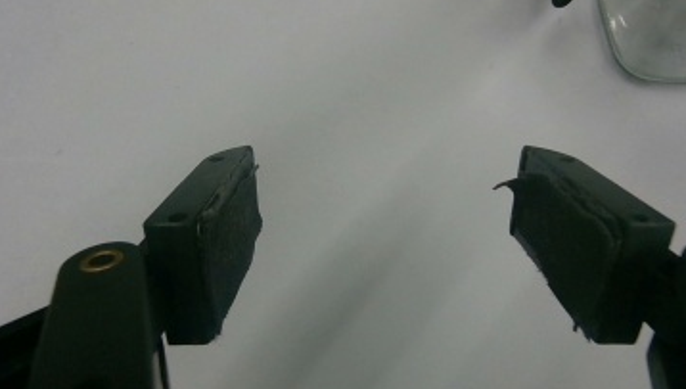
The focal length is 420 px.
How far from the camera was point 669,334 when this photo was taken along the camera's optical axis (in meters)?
0.066

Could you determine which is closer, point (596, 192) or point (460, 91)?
point (596, 192)

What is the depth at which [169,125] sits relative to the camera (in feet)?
0.603

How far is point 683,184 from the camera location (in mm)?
186

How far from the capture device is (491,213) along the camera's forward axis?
0.177 metres

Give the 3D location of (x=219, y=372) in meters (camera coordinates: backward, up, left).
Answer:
(-0.152, -0.064, 0.044)

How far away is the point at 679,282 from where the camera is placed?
6.5 cm

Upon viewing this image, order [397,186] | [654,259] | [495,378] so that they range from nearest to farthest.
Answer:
[654,259], [495,378], [397,186]

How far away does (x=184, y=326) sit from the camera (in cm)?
7.8

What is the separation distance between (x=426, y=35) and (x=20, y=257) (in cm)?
20.1

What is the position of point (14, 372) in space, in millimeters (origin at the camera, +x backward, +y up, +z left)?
(-63, -26, 48)

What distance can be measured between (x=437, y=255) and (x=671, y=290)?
4.11 inches

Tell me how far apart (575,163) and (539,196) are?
0.011 m

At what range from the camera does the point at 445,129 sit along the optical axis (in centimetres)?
18.9

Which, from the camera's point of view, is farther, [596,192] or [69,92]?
[69,92]

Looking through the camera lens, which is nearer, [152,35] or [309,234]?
[309,234]

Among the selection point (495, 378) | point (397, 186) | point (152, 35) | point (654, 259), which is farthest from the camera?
point (152, 35)

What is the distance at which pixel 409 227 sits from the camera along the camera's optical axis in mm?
173

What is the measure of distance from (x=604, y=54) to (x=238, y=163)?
206 millimetres

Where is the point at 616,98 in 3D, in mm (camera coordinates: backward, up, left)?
(-200, 48, -136)

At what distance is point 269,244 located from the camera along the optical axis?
0.169 m

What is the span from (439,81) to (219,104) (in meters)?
0.104

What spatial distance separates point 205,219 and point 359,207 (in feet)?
0.344
